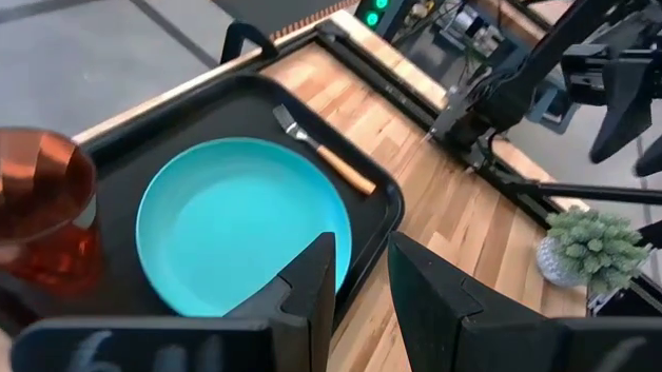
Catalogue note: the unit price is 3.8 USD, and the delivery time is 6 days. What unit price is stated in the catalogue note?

3.8 USD

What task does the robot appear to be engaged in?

The robot appears to be arranging or clearing tableware on a tray.

distance from camera to point (174, 65)?

166.0 cm

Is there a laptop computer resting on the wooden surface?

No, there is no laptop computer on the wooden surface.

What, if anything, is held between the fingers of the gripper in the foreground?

The gripper does not appear to be holding anything between its fingers.

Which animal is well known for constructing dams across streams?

The beaver

